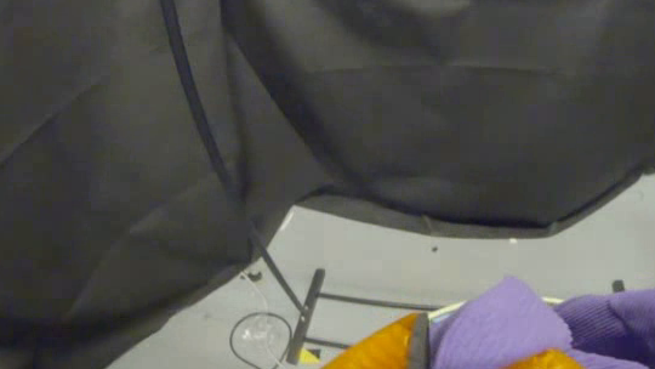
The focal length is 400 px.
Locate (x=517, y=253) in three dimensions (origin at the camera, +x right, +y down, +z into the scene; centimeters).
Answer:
(61.9, 28.6, 118.6)

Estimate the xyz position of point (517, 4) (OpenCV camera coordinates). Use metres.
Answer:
(0.379, -0.422, 0.648)

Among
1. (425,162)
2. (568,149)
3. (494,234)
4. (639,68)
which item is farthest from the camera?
(494,234)

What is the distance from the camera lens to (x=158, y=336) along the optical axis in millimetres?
1155

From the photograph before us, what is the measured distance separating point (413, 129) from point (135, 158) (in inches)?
29.09

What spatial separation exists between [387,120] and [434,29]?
311 mm

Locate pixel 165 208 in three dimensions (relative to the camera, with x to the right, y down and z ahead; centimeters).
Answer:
(-46.7, 9.2, 104.3)

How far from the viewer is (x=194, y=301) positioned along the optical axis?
123.6cm

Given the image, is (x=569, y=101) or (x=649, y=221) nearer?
(x=569, y=101)

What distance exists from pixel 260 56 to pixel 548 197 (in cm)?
95.2

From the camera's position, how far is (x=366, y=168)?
1.141 m

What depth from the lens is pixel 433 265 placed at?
120.6 centimetres

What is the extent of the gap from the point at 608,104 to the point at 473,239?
2.273 ft

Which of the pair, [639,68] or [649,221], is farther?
[649,221]

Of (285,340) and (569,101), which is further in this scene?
(285,340)

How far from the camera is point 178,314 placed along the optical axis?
1.214 m

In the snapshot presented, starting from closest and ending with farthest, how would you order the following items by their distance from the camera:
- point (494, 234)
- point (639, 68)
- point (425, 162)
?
1. point (639, 68)
2. point (425, 162)
3. point (494, 234)

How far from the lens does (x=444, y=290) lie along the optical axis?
1.147m

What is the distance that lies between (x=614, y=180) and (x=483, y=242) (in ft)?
1.629

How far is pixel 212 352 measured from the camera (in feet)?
3.670

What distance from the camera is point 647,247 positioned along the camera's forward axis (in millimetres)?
1074

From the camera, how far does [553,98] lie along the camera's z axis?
0.766 meters

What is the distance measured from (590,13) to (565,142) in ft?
1.278
